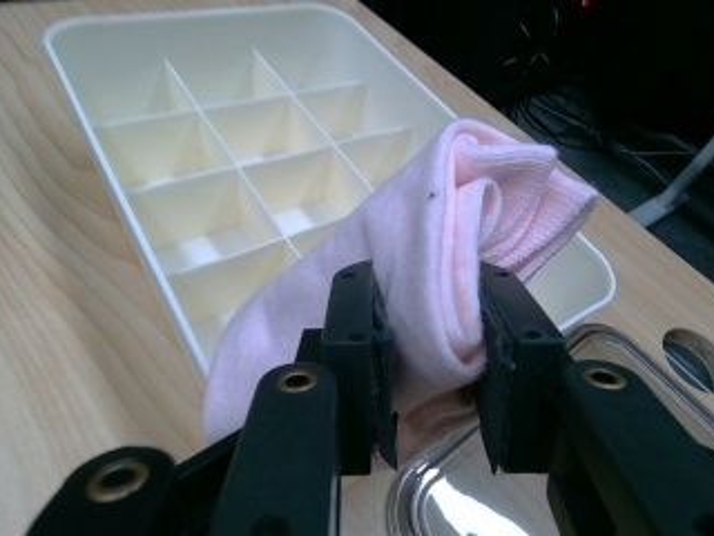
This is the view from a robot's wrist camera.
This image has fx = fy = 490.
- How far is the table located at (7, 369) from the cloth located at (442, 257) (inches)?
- 9.4 inches.
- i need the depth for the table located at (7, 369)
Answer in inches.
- 9.2 inches.
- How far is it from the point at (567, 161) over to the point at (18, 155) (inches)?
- 65.1 inches.
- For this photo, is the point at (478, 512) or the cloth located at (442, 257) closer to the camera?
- The cloth located at (442, 257).
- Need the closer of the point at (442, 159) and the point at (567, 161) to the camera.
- The point at (442, 159).
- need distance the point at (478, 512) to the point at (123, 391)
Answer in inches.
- 7.1 inches.
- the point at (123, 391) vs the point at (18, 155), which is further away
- The point at (18, 155).
